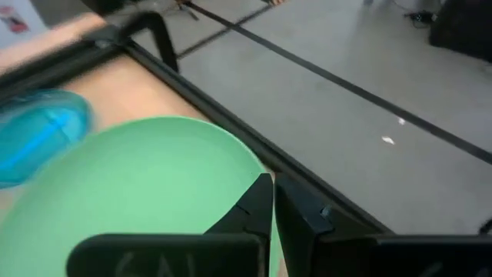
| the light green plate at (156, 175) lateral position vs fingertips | Left: 11 cm. |
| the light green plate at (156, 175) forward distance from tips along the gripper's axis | 15 cm. |
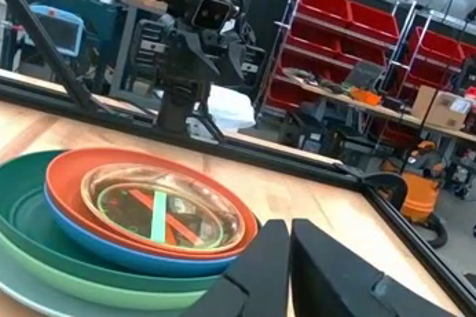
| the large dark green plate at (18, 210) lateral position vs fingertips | Left: 20 cm. |
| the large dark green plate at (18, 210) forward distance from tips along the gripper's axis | 24 cm. |
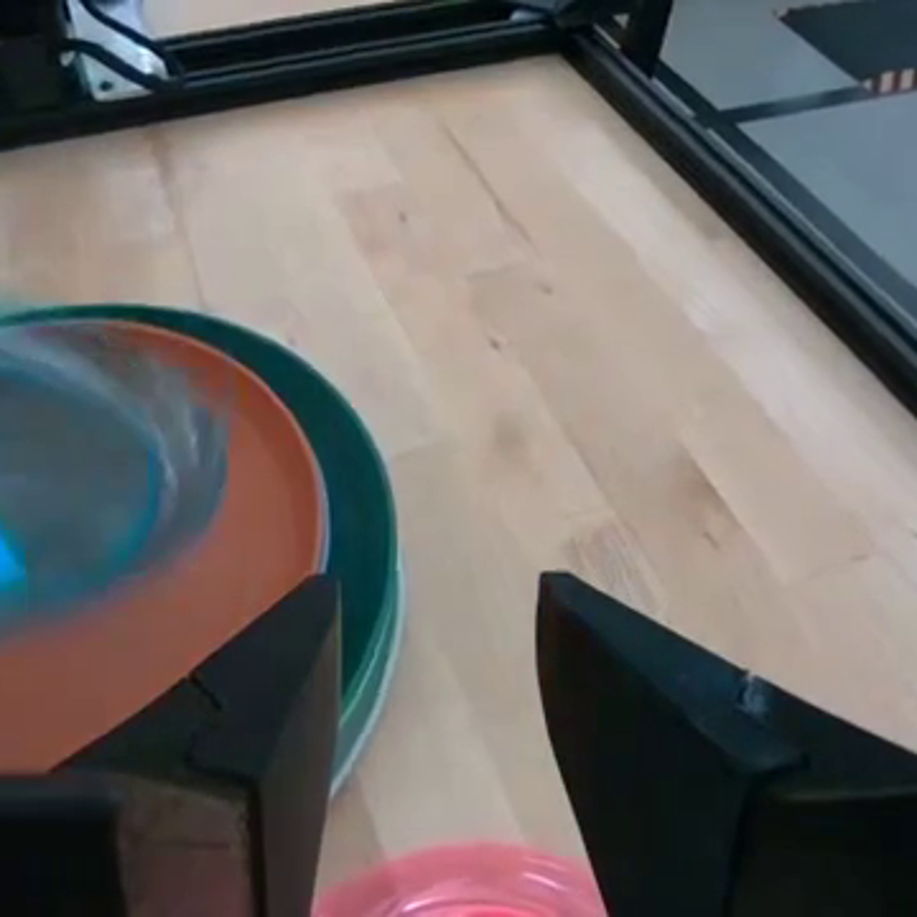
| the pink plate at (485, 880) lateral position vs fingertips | Right: 3 cm. |
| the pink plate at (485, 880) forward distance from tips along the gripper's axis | 11 cm. |
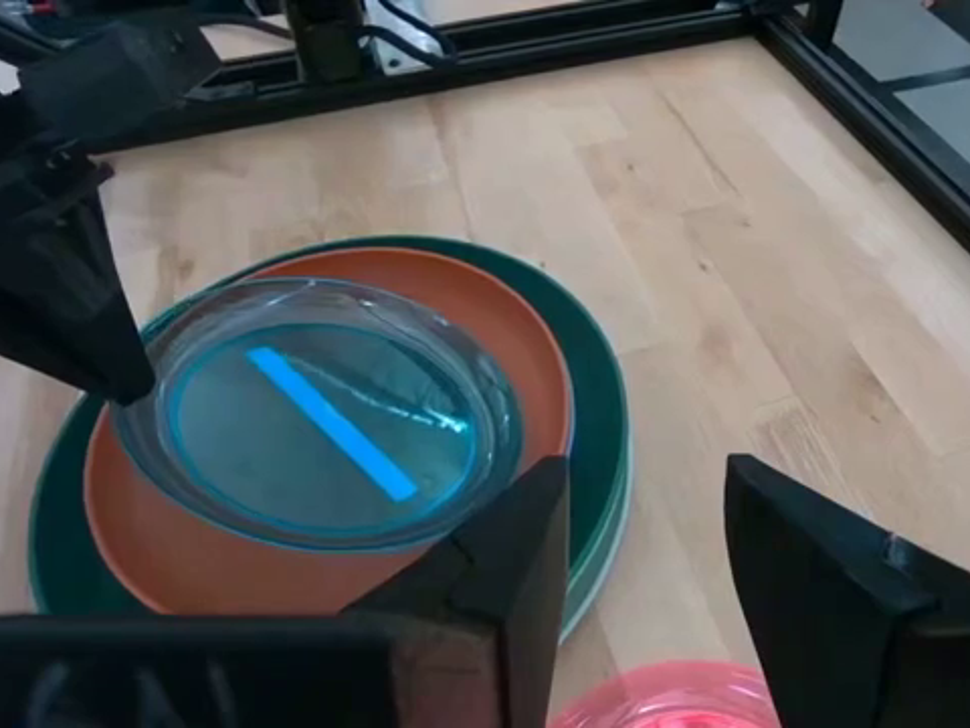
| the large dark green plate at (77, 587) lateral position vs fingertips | Left: 20 cm. |
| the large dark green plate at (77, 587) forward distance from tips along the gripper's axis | 10 cm. |
